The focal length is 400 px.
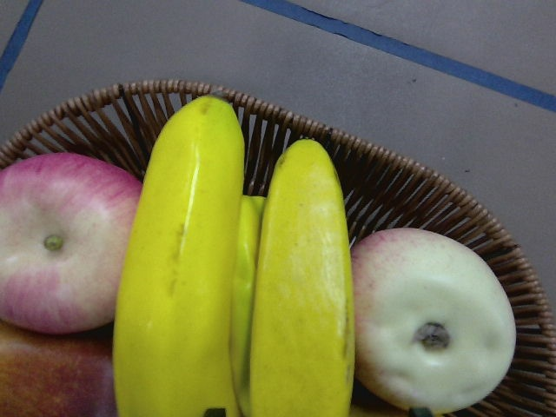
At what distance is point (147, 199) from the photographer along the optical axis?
0.15 m

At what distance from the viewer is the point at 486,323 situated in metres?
0.15

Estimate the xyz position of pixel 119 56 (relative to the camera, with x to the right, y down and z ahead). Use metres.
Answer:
(-0.100, -0.095, 0.252)

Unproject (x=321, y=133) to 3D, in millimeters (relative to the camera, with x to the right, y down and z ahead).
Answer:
(21, -37, 200)

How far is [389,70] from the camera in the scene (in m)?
0.25

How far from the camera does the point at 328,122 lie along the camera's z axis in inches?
9.74

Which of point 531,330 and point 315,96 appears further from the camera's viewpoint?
point 315,96

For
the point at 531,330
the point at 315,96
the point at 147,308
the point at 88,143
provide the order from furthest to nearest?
the point at 315,96, the point at 88,143, the point at 531,330, the point at 147,308

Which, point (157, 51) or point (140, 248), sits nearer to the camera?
point (140, 248)

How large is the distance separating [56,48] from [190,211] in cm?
18.3

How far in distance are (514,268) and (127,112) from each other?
21.3 centimetres

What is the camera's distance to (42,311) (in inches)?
6.13

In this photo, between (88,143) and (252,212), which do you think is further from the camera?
(88,143)

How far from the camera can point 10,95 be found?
9.82 inches

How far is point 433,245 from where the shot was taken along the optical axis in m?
0.17

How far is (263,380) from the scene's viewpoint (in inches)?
5.43

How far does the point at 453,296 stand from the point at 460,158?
0.12 meters

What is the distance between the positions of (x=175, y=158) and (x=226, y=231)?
1.38 inches

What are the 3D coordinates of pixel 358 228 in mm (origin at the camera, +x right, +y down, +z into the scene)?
(45, 12, 230)

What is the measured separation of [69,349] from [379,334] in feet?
0.41

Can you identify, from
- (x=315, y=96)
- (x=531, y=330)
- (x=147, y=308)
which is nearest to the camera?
(x=147, y=308)

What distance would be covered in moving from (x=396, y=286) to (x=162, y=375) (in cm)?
9.3

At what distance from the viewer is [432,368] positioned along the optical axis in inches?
6.07
